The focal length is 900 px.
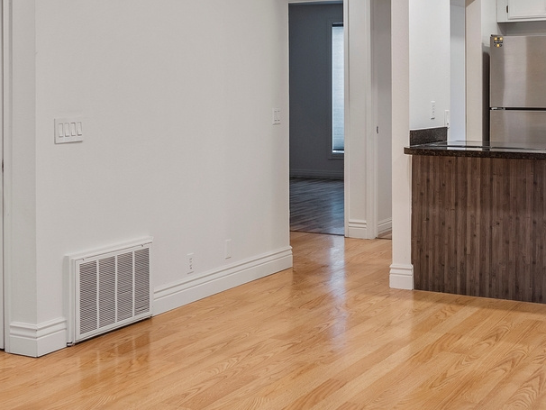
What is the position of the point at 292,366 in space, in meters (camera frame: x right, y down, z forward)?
(0.09, 0.78, 4.35)

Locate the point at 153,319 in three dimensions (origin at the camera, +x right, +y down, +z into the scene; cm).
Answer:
(-70, 68, 532)

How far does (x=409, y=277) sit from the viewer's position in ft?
19.9

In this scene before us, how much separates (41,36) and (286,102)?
265 cm

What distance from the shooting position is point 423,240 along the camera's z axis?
6.01 m

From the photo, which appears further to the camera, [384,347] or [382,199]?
[382,199]

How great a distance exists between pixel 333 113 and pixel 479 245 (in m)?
7.42

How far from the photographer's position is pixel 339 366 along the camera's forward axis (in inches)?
171

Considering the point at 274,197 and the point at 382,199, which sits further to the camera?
the point at 382,199

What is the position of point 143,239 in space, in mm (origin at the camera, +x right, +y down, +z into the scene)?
(-749, 199, 5228)

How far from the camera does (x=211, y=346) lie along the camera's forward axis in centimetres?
472

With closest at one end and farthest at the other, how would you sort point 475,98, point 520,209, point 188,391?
point 188,391
point 520,209
point 475,98

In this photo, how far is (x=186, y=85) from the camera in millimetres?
5619

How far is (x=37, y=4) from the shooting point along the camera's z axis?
4432mm

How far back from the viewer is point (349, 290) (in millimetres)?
6034

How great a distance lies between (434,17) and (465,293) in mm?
1913

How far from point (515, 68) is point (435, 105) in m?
0.86

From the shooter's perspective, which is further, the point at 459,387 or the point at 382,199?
the point at 382,199

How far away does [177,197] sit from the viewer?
558 centimetres

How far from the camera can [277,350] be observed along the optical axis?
4639mm

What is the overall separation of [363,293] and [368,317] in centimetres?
66

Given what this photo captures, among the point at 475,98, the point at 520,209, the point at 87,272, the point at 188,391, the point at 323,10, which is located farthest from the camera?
the point at 323,10

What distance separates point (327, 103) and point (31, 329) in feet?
29.7
